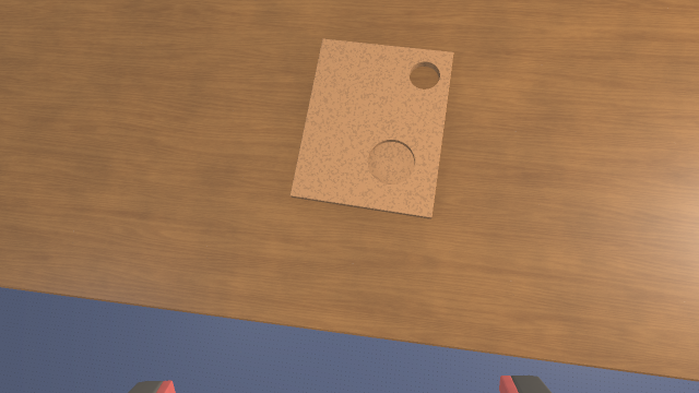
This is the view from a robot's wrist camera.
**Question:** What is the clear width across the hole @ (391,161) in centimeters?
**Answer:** 4.9

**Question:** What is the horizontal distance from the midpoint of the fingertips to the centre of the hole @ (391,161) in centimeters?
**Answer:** 14.4

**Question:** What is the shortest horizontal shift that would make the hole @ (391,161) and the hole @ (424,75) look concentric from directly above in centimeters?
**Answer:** 10.4

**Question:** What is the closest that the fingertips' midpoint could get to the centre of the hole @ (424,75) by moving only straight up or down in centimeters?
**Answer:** 24.7

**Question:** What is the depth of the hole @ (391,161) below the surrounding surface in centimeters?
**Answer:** 0.7

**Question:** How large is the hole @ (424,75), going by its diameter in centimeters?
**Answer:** 3.3

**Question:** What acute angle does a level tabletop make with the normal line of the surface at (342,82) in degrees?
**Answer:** 90

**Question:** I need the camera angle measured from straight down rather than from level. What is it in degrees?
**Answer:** 13

